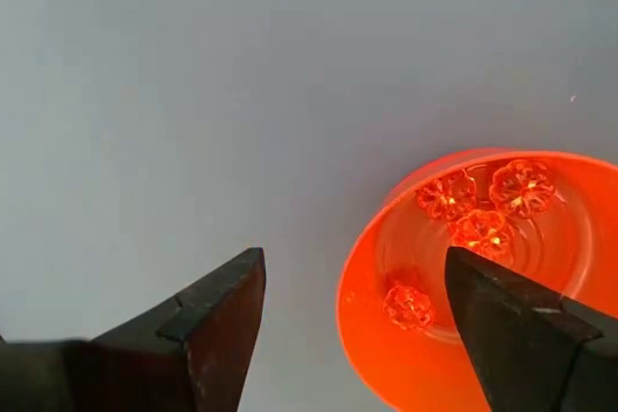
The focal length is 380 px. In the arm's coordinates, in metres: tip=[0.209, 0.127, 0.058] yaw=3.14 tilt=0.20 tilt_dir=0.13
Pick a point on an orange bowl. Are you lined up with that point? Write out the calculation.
Orange bowl: pixel (612, 254)
Going straight down, the gripper lands at: (375, 186)
Error right in the image ~ 0.094 m
Error up in the image ~ -0.017 m
Image right, in the arm's axes = (cos(yaw), sin(yaw)) = (cos(3.14), sin(3.14)) = (-1.000, 0.002)
Image up, in the arm's axes = (-sin(yaw), cos(yaw)) = (-0.002, -1.000)
Move = error right * image right + error up * image up = 0.094 * (-1.000, 0.002) + (-0.017) * (-0.002, -1.000) = (-0.094, 0.017) m
Target = tip + move = (0.209, 0.127) + (-0.094, 0.017) = (0.115, 0.144) m
Length of the move = sqrt((-0.094)**2 + 0.017**2) = 0.096 m
Lined up (within 0.02 m)? 0.096 >= 0.02, so no
